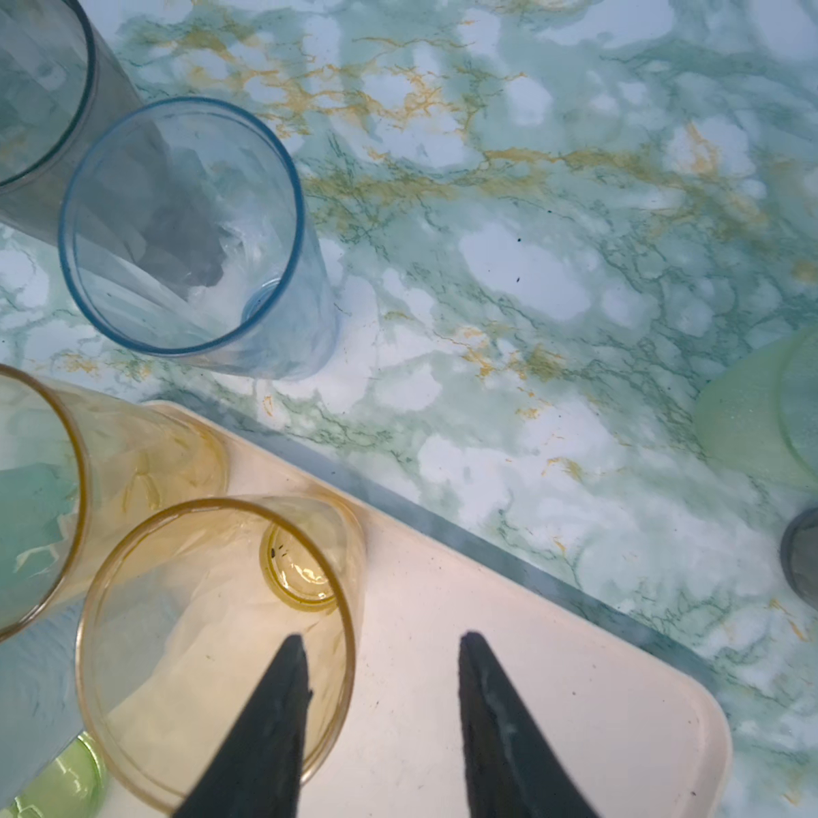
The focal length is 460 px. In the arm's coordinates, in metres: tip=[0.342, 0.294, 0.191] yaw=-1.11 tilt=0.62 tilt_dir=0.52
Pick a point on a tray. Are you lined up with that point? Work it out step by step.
Tray: pixel (508, 682)
Where the gripper would land if lowered vertically: (383, 543)
Error right in the picture ≈ 0.024 m
Error up in the picture ≈ 0.001 m
Picture right, in the arm's axes = (cos(yaw), sin(yaw)) = (cos(-1.11), sin(-1.11)) = (0.445, -0.896)
Picture up, in the arm's axes = (-sin(yaw), cos(yaw)) = (0.896, 0.445)
Move = error right × picture right + error up × picture up = 0.024 × (0.445, -0.896) + 0.001 × (0.896, 0.445) = (0.012, -0.021) m
Target = tip + move = (0.342, 0.294) + (0.012, -0.021) = (0.354, 0.273) m
Distance to move = √(0.012² + (-0.021)²) = 0.024 m
Lined up (within 0.02 m)? 0.024 ≥ 0.02, so no
